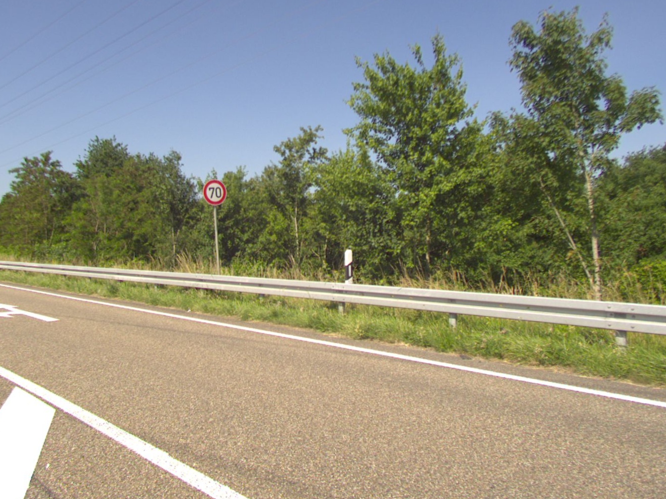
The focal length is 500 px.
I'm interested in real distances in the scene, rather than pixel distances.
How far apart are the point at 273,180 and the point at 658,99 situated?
10925mm

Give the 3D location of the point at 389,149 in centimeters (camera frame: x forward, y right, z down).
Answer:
(1301, 140, -249)

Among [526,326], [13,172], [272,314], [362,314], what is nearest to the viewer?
[526,326]

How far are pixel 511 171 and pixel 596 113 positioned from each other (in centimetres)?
206

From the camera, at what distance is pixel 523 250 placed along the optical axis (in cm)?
1830

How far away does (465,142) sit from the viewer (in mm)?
13151

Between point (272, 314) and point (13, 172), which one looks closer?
point (272, 314)

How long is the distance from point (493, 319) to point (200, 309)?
579cm

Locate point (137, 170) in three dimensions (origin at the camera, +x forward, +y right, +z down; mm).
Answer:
(39471, -15993, -6296)

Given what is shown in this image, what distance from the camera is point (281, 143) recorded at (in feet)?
57.7

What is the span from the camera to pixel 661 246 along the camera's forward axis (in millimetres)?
29997

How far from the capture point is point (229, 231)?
2257 cm

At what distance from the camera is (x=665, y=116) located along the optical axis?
11.5m

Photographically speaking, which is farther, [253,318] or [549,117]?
[549,117]

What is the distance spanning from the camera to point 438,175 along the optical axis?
11773 mm

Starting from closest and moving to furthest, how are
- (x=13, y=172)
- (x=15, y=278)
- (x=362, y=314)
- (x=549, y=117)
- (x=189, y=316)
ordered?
1. (x=362, y=314)
2. (x=189, y=316)
3. (x=549, y=117)
4. (x=15, y=278)
5. (x=13, y=172)

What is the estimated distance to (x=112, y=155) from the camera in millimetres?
41387

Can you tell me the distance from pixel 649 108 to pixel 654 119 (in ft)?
1.04

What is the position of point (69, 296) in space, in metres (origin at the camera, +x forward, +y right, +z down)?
(13.97, -7.73, 1.34)

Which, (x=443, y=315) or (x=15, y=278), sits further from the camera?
(x=15, y=278)

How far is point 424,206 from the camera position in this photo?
11.7m

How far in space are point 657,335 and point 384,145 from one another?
8.04 m

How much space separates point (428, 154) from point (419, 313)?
497cm
